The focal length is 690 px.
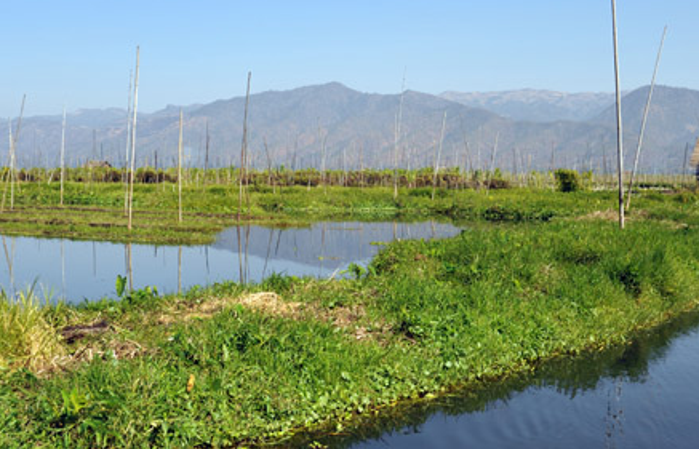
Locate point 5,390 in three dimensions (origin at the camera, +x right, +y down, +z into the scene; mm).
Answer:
(-4090, 1981, 8563)

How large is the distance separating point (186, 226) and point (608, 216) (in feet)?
74.6

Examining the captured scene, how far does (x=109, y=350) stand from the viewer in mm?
9852

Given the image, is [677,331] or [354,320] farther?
[677,331]

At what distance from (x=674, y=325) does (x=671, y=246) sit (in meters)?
4.73

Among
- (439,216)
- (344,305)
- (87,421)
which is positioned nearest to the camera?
(87,421)

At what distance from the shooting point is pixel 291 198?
5833cm

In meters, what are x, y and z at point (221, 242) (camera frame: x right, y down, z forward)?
(-6.32, 0.87, 34.86)

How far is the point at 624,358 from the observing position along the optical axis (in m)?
13.8

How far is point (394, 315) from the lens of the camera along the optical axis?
1273 cm

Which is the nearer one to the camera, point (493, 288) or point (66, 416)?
point (66, 416)

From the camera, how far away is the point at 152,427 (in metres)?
8.38

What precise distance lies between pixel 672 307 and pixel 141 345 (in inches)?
541

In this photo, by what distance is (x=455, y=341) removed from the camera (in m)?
12.2

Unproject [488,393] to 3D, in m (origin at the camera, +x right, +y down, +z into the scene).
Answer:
(2.32, 2.82, 11.49)

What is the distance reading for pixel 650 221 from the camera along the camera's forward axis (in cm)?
3068

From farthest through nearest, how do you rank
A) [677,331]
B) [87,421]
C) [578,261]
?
1. [578,261]
2. [677,331]
3. [87,421]

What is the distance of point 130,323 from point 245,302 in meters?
1.96

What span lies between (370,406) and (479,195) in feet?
165

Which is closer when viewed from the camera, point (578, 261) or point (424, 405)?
point (424, 405)

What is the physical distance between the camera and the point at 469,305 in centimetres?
1382

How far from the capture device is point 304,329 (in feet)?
36.5

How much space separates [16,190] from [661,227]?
52.2m
